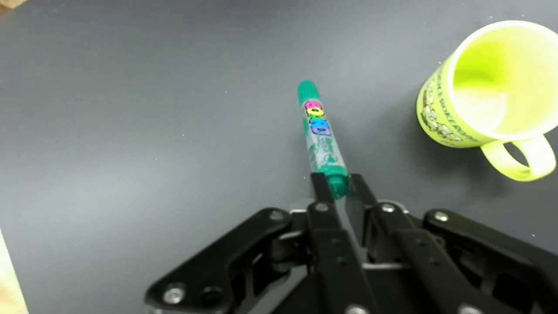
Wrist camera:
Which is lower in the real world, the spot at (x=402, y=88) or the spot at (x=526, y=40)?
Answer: spot at (x=402, y=88)
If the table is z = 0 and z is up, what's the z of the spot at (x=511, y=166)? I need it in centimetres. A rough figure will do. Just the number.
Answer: 4
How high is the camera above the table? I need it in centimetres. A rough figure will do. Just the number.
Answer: 35
